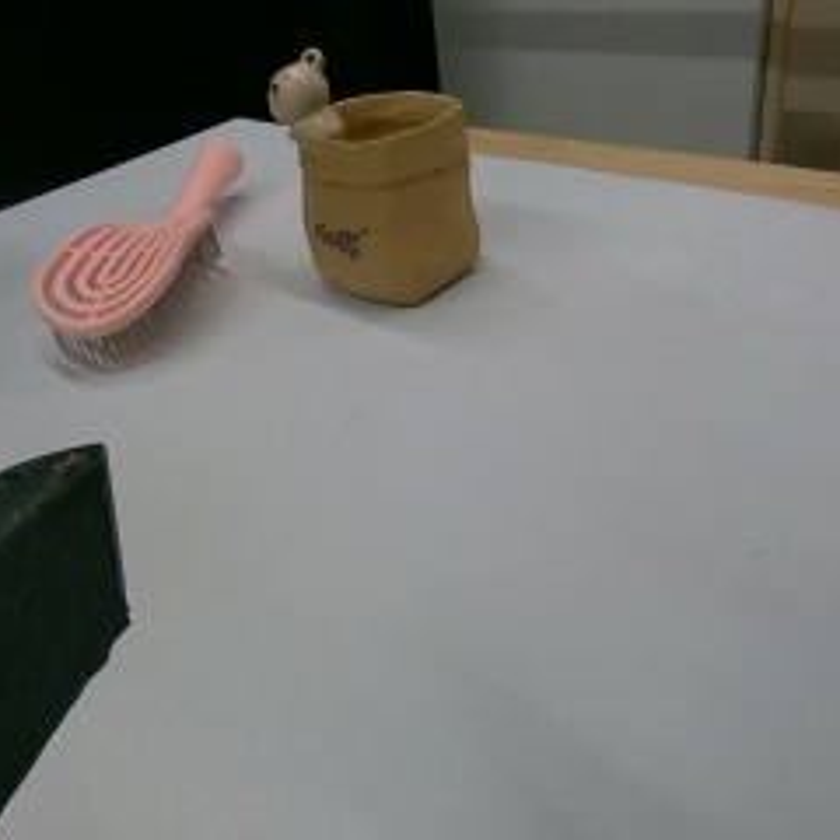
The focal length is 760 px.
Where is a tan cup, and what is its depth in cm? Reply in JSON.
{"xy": [386, 176], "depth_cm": 31.4}
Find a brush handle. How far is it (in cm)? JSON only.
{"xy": [215, 166], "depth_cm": 48.0}
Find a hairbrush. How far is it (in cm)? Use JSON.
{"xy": [106, 299], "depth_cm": 34.2}
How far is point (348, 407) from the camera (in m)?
0.29
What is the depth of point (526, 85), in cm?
160.4
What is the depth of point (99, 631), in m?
0.09
